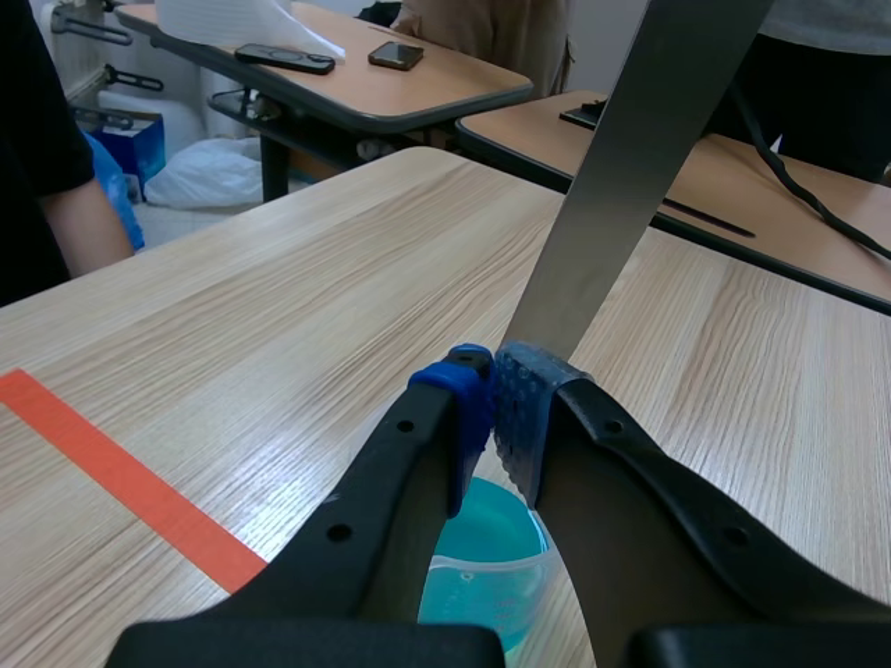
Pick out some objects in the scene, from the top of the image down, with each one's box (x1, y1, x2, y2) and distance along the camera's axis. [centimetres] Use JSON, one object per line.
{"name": "smartphone", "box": [369, 42, 423, 71], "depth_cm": 106.7}
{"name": "smartphone", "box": [234, 43, 336, 75], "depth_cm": 95.6}
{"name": "smartphone", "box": [560, 100, 606, 131], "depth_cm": 94.4}
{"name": "blue box", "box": [90, 111, 166, 202], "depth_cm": 191.2}
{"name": "white plastic bag", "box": [145, 138, 263, 209], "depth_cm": 199.8}
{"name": "red tape strip", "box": [0, 370, 266, 593], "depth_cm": 25.5}
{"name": "teal plastic cup", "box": [419, 477, 557, 653], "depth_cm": 19.3}

